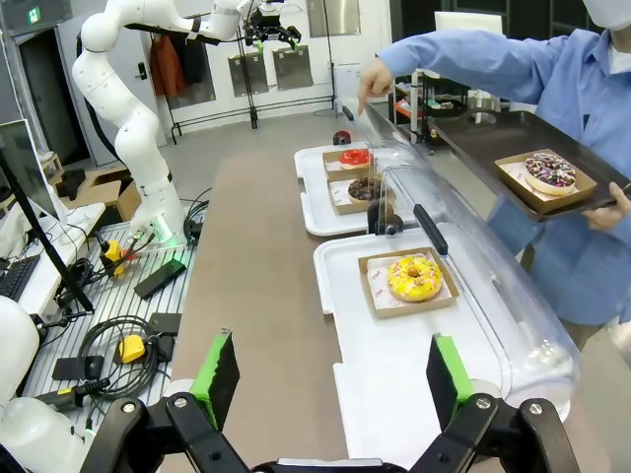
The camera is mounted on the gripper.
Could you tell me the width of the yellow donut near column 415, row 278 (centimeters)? For the yellow donut near column 415, row 278, the width is 9.2 cm.
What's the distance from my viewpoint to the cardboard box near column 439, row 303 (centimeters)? The distance from the camera to the cardboard box near column 439, row 303 is 54.7 cm.
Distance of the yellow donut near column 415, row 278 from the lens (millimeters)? The estimated depth of the yellow donut near column 415, row 278 from the camera is 578 mm.
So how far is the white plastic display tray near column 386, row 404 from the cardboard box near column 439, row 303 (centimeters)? The actual distance between the white plastic display tray near column 386, row 404 and the cardboard box near column 439, row 303 is close to 19.1 cm.
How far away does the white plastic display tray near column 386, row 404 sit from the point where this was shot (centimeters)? Looking through the camera, the white plastic display tray near column 386, row 404 is about 43.7 cm away.
